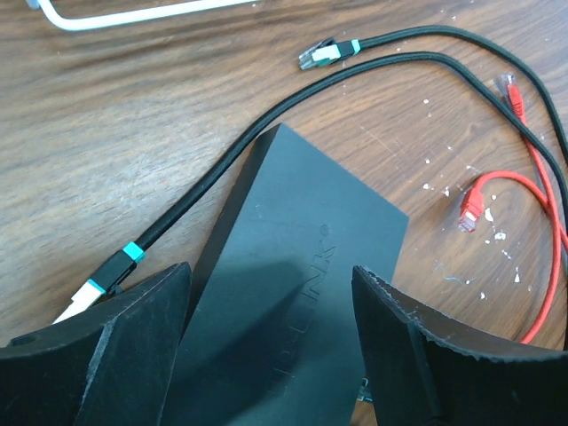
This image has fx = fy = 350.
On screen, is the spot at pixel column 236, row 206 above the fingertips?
Yes.

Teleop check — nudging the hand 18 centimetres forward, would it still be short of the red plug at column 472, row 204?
No

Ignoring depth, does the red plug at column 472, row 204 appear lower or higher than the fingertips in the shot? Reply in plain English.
The red plug at column 472, row 204 is higher in the shot.

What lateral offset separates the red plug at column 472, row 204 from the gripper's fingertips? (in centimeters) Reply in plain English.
The sideways correction needed to align the end effector with the red plug at column 472, row 204 is 14.3 centimetres to the right.

